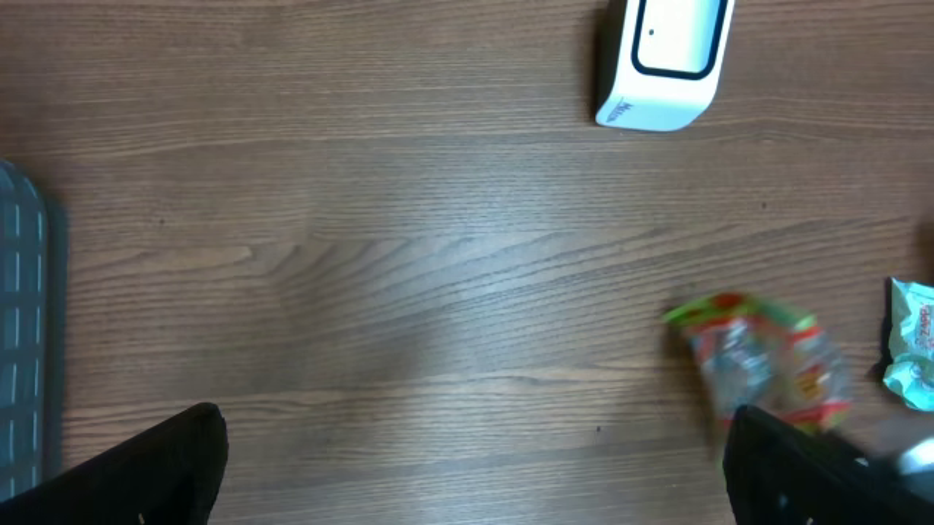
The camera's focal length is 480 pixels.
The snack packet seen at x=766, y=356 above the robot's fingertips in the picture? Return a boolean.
True.

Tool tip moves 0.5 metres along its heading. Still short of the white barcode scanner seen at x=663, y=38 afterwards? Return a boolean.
False

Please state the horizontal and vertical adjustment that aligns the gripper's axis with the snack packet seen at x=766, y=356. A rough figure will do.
In the end effector's frame, pointing the fingers straight at the snack packet seen at x=766, y=356 calls for a shift of 0.22 metres right and 0.14 metres down.

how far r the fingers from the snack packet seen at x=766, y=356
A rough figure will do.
Distance is 0.34 metres.

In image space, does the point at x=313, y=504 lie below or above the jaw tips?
In the image, the point at x=313, y=504 is below the jaw tips.

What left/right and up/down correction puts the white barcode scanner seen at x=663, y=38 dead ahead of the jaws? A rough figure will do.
Move 0.15 metres right and 0.07 metres up to align with the white barcode scanner seen at x=663, y=38.

